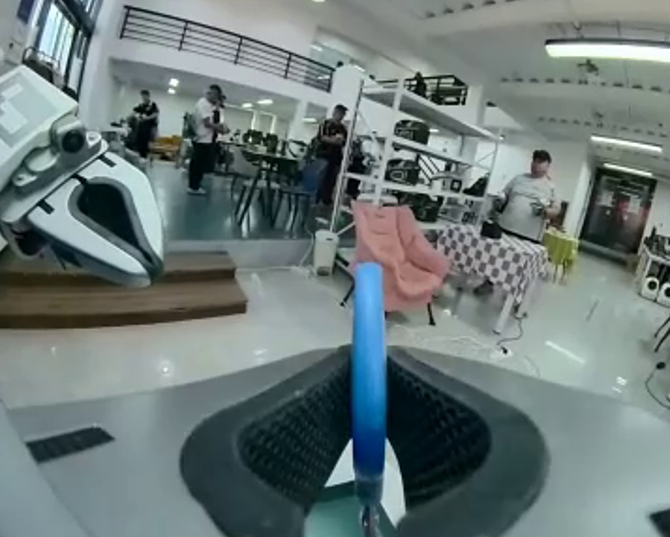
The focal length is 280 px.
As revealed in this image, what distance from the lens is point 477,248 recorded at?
2384 mm

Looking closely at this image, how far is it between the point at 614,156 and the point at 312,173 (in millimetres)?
6912

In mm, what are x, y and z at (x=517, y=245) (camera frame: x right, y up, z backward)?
(1614, 156, -2229)

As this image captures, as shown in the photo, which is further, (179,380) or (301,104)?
(301,104)

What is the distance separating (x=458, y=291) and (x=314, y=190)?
204.4cm

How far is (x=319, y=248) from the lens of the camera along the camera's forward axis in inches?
113.24

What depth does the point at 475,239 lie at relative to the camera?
239.2 centimetres

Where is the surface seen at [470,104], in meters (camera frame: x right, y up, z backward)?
(2.133, 2.554, -3.667)

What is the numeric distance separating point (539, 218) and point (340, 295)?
6.858 feet

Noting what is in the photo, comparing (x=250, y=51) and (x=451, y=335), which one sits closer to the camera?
(x=451, y=335)

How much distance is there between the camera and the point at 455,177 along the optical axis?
3.363 m

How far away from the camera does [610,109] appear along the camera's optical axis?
2830 mm

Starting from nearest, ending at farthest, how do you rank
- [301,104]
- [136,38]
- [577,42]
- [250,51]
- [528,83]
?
[577,42] → [528,83] → [136,38] → [250,51] → [301,104]

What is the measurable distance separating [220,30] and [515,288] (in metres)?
8.772

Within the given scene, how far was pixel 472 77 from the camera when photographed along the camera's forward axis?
3.236m

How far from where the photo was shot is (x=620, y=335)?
2401 mm

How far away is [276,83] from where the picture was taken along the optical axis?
23.599ft
